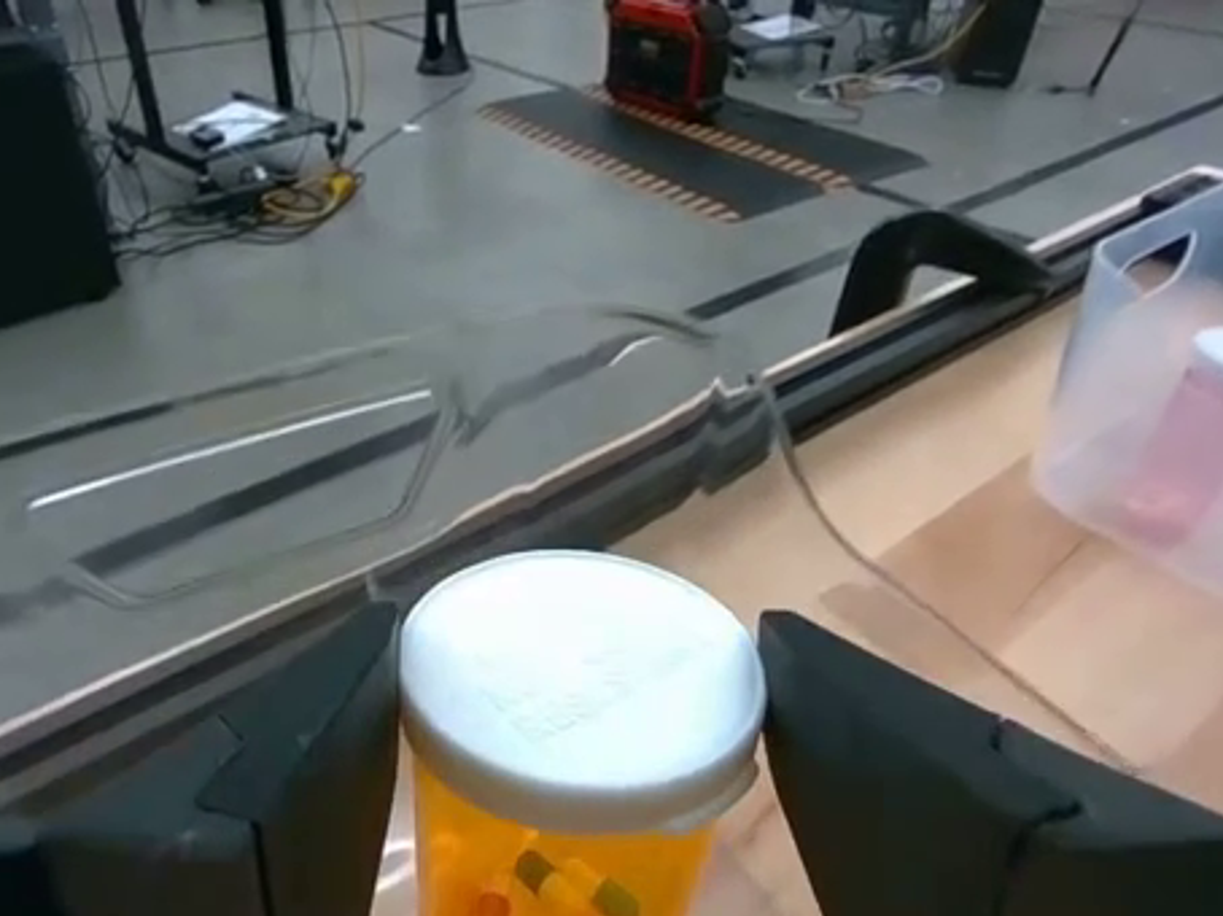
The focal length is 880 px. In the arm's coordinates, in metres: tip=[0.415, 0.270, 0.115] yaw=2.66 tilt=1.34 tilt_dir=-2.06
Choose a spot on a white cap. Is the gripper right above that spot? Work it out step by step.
White cap: pixel (575, 755)
Where the gripper would land: (583, 645)
Gap right in the image ≈ -0.003 m
Gap up in the image ≈ -0.021 m
Image right, in the arm's axes = (cos(yaw), sin(yaw)) = (cos(2.66), sin(2.66)) = (-0.886, 0.463)
Image up, in the arm's axes = (-sin(yaw), cos(yaw)) = (-0.463, -0.886)
Move = gap right × image right + gap up × image up = -0.003 × (-0.886, 0.463) + (-0.021) × (-0.463, -0.886) = (0.012, 0.017) m
Goal = tip + move = (0.415, 0.270) + (0.012, 0.017) = (0.427, 0.287) m
Distance to move = √(0.012² + 0.017²) = 0.021 m
Lined up (within 0.02 m)? 0.021 ≥ 0.02, so no
